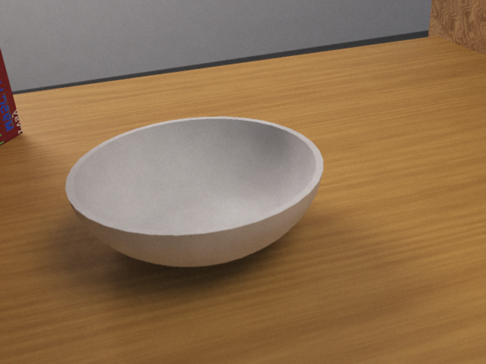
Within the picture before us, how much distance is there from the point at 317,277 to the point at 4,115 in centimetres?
24.1

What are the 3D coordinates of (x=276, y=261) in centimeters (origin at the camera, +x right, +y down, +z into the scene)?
(1.4, 3.3, 23.4)

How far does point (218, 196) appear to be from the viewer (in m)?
0.276

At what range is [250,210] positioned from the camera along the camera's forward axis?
0.263 m

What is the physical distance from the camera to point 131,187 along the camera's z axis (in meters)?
0.273

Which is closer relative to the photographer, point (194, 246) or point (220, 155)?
point (194, 246)

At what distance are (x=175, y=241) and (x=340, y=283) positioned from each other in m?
0.069

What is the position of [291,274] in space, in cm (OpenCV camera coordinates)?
(2.0, 3.8, 22.5)

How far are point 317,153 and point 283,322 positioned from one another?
80mm

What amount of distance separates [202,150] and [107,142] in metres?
0.050

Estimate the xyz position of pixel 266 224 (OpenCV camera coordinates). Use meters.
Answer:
(0.009, 0.015, 0.203)

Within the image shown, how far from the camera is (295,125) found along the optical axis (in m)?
0.360

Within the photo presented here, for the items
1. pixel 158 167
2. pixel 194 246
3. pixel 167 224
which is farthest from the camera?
pixel 158 167

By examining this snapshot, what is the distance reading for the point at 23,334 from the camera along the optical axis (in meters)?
0.203

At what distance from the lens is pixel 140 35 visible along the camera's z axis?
3483 millimetres

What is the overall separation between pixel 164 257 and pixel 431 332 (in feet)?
0.322

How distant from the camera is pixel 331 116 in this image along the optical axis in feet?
1.216

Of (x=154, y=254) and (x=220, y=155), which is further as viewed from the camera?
(x=220, y=155)

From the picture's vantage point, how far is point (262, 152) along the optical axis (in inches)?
11.08

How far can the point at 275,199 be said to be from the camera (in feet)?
0.863

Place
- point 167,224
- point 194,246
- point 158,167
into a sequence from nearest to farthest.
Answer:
point 194,246 → point 167,224 → point 158,167

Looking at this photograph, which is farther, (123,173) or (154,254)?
(123,173)

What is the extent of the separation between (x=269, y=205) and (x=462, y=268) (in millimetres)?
89
